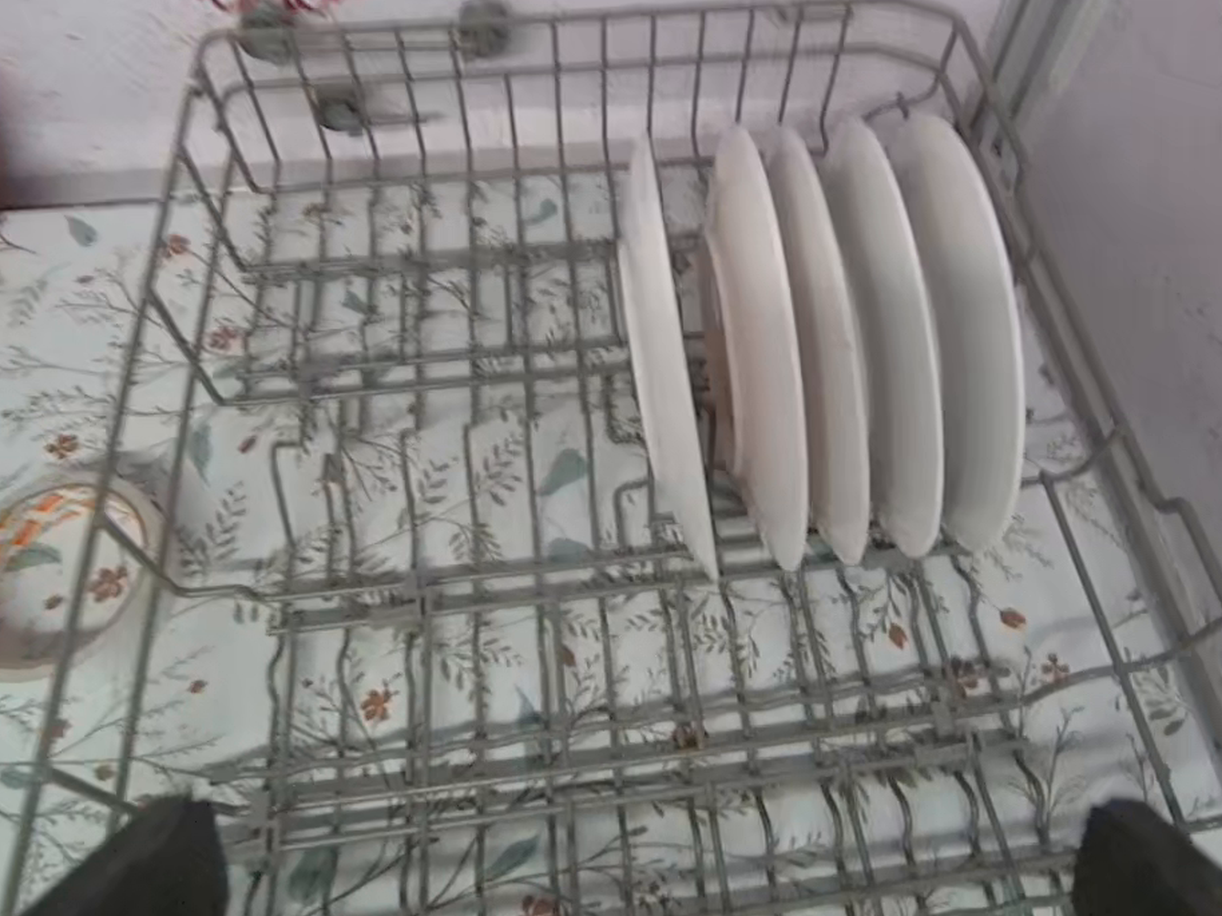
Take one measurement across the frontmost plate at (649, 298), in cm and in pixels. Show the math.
Physical span ≈ 13.6 cm
Edge pixels: (626, 169), (690, 549)
Span in the image = sqrt((690 - 626)^2 + (549 - 169)^2) = 385 px
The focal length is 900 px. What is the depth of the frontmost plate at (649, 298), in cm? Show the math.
Depth = focal length * physical span / span in the image = 900 * 13.6 / 385 = 31.8 cm
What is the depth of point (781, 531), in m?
0.33
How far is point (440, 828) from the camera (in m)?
0.36
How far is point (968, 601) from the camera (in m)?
0.43
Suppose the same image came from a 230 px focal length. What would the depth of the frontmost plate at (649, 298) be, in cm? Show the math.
Depth = focal length * physical span / span in the image = 230 * 13.6 / 385 = 8.1 cm
